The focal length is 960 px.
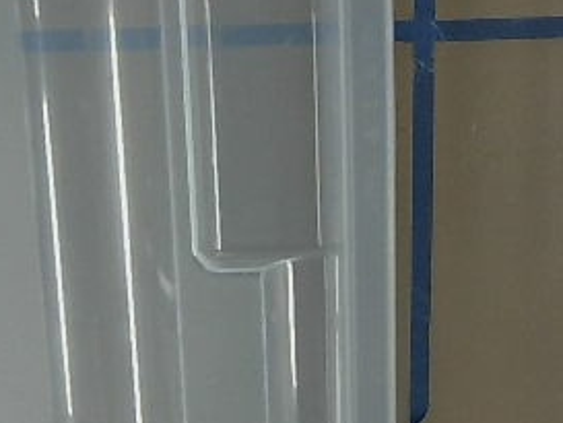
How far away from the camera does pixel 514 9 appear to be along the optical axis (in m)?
0.437

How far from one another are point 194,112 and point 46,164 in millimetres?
72

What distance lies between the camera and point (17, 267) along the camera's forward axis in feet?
1.490

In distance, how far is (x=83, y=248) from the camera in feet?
1.489

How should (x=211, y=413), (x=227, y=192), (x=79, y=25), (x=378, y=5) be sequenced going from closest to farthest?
(x=378, y=5) → (x=79, y=25) → (x=227, y=192) → (x=211, y=413)

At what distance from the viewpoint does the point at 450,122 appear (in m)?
0.450

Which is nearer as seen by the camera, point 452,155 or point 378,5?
point 378,5

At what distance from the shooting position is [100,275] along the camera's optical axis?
0.458 metres

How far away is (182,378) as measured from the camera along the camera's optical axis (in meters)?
0.477

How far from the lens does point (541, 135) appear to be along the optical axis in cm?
45.5

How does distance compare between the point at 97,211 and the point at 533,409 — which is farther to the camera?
the point at 533,409

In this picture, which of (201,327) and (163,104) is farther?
(201,327)

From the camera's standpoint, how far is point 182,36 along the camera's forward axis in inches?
16.91

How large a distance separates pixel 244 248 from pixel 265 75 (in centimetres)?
8.4

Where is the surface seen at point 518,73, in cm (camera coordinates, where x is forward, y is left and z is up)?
(44.6, -11.1, 6.5)

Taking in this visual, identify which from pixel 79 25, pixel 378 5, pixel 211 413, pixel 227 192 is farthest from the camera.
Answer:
pixel 211 413

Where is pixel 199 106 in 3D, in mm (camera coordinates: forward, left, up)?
(439, 38, 48)

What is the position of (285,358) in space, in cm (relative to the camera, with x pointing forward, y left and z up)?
(47.8, -0.2, -7.2)

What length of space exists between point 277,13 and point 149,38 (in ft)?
0.193

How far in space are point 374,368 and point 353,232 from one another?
4.5cm

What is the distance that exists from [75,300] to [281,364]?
0.105 meters

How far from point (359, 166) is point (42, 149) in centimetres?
22.8

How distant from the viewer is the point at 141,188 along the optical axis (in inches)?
17.64
